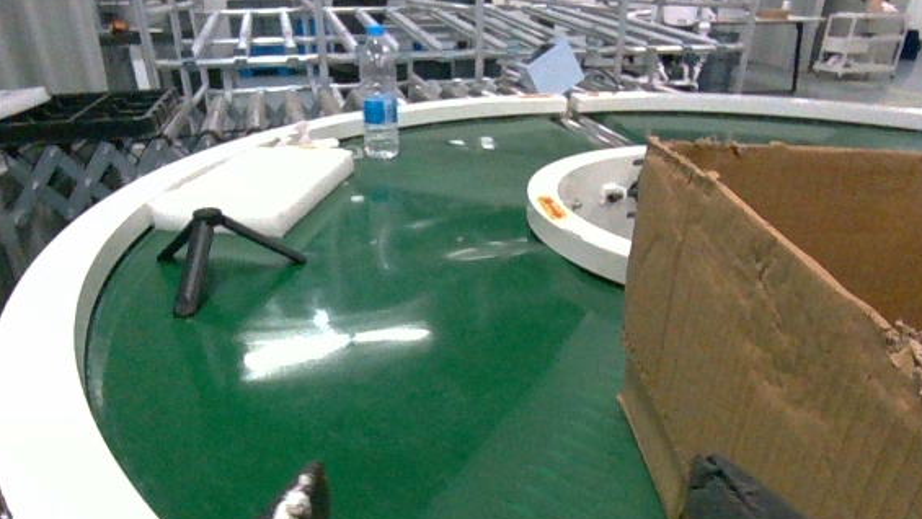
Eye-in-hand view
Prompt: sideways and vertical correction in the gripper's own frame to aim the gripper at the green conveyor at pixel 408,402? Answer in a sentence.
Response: To line the gripper up with the green conveyor at pixel 408,402 in its own frame, it should move 4.5 cm left and 23.9 cm down.

